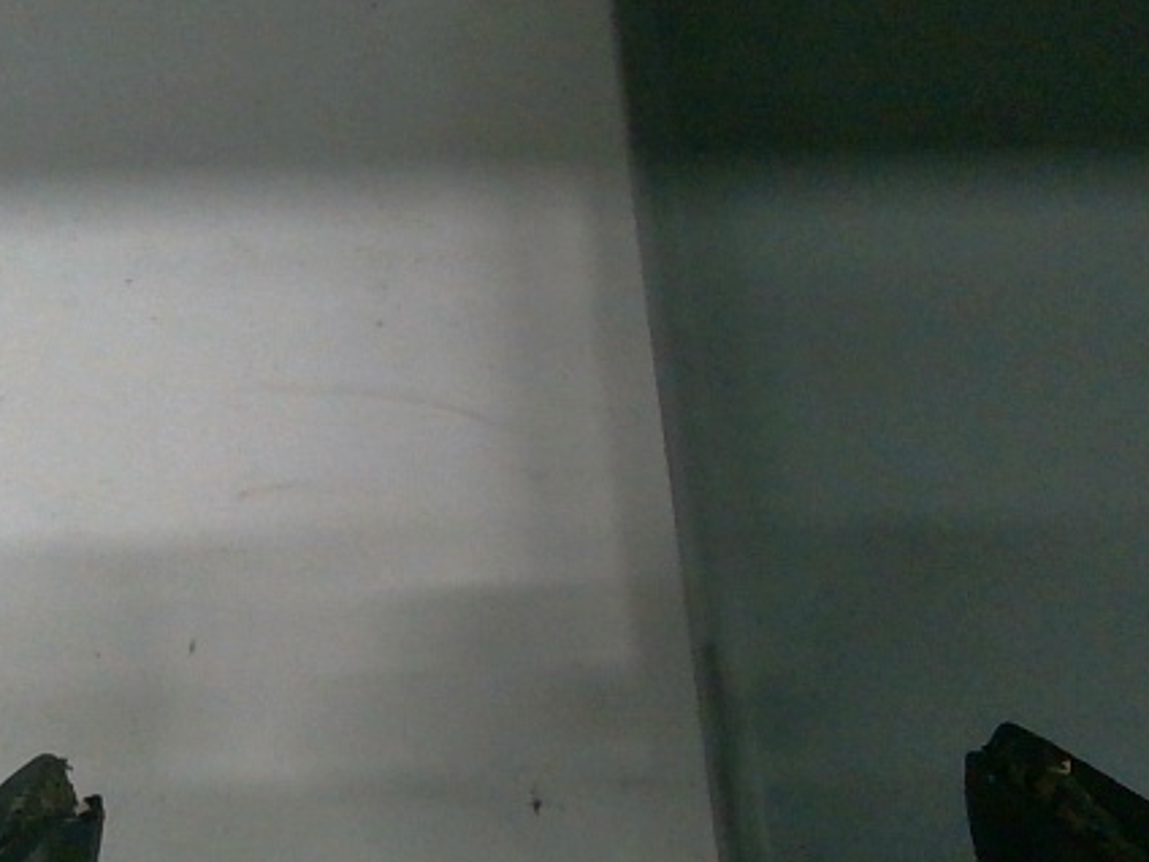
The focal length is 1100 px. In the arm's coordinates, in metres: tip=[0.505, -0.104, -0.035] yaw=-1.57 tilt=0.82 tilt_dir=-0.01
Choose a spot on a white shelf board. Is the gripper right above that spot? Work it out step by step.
White shelf board: pixel (79, 540)
Going straight down, the gripper lands at: (500, 794)
Gap right in the picture ~ -0.053 m
Gap up in the picture ~ 0.033 m
Picture right, in the arm's axes = (cos(yaw), sin(yaw)) = (cos(-1.57), sin(-1.57)) = (0.001, -1.000)
Picture up, in the arm's axes = (-sin(yaw), cos(yaw)) = (1.000, 0.001)
Move = gap right * picture right + gap up * picture up = -0.053 * (0.001, -1.000) + 0.033 * (1.000, 0.001) = (0.033, 0.053) m
Target = tip + move = (0.505, -0.104) + (0.033, 0.053) = (0.538, -0.051) m
Distance to move = sqrt(0.033**2 + 0.053**2) = 0.062 m
Lined up (within 0.02 m)? 0.062 >= 0.02, so no
